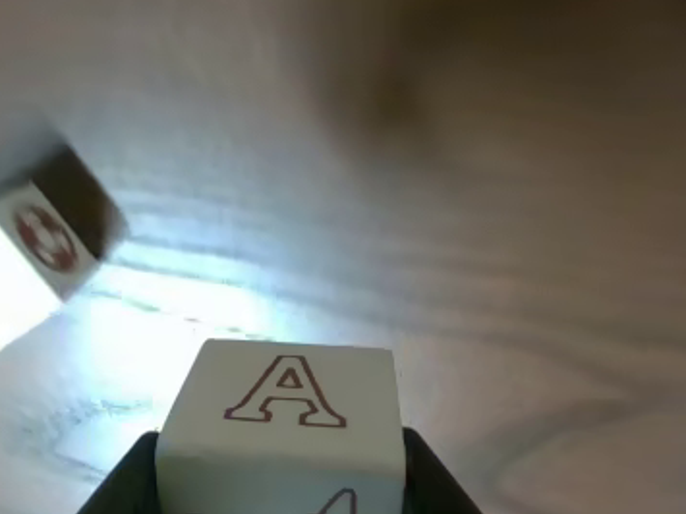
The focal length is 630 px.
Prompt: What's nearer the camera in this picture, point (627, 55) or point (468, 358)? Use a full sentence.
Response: Between point (627, 55) and point (468, 358), the one closer to the camera is point (627, 55).

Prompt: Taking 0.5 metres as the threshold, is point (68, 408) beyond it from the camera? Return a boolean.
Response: False

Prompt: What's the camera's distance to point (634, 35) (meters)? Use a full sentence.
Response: The z-distance from the camera to point (634, 35) is 0.161 metres.

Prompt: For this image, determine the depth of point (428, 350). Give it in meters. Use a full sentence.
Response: As far as I can tell, point (428, 350) is 0.186 metres from the camera.

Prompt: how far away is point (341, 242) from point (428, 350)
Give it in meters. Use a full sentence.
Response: Point (428, 350) and point (341, 242) sit about 0.042 metres from each other.

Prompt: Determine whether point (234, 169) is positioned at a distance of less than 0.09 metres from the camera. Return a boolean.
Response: False

